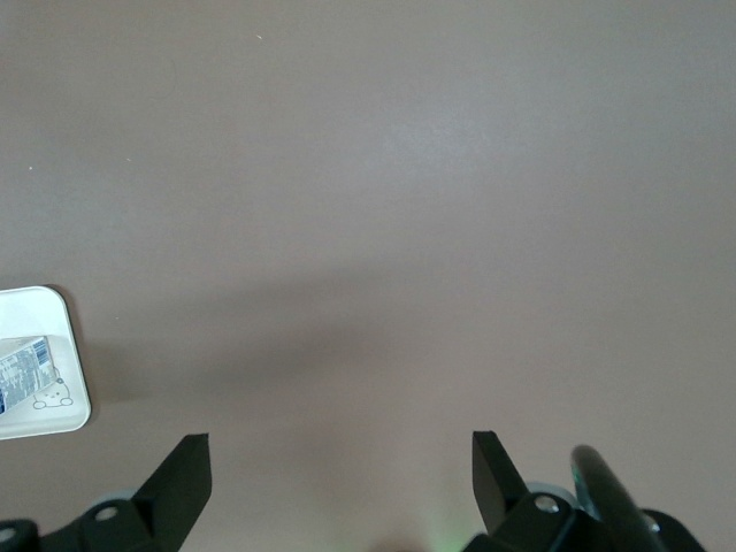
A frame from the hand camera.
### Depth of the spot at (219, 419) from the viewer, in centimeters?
It's about 66.2 cm away.

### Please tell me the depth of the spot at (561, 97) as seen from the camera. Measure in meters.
The spot at (561, 97) sits about 0.580 m away.

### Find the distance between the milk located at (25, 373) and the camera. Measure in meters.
It's roughly 0.594 m from the lens.

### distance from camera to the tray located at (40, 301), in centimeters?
Depth: 62.9 cm.

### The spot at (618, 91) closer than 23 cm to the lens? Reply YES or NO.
NO.

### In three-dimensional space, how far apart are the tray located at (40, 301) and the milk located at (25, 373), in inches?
Around 4.0 in, point to point.

